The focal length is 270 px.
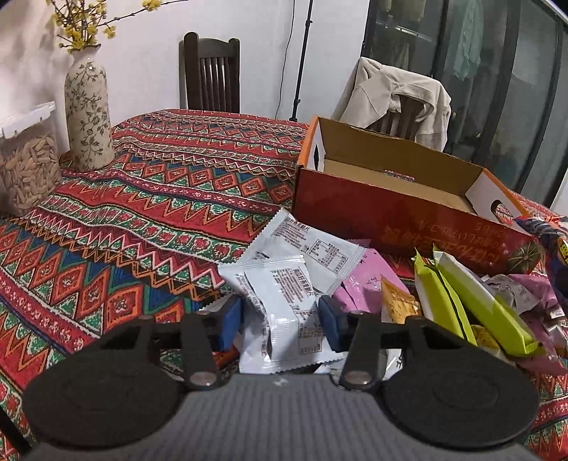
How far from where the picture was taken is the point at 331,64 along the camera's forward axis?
1.457 m

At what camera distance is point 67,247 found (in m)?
0.196

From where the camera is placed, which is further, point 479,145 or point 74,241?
point 479,145

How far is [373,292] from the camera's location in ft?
0.599

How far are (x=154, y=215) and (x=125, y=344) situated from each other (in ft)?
0.671

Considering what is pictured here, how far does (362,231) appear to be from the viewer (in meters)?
0.240

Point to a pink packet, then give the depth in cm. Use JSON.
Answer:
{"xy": [359, 287], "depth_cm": 18.5}

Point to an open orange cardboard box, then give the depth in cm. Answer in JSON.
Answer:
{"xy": [391, 227], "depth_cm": 23.1}

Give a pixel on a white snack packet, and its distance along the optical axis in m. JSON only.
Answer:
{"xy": [284, 301], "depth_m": 0.152}

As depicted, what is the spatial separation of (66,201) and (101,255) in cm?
13.9

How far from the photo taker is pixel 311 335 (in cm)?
13.9

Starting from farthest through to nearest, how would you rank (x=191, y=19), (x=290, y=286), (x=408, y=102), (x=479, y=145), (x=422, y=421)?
(x=479, y=145)
(x=408, y=102)
(x=191, y=19)
(x=290, y=286)
(x=422, y=421)

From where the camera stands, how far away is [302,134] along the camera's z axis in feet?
1.724

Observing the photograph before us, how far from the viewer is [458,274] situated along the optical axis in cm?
19.0

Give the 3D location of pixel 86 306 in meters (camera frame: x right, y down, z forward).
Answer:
(-0.149, 0.053, 0.157)

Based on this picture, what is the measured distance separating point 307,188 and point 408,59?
2.069m

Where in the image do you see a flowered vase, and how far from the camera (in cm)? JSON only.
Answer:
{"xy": [87, 114], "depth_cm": 26.7}

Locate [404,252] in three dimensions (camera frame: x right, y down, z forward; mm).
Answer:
(123, 16, 246)

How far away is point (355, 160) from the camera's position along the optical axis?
419 mm

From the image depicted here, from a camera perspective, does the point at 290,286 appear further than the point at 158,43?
No

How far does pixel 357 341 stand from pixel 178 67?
2.721 feet
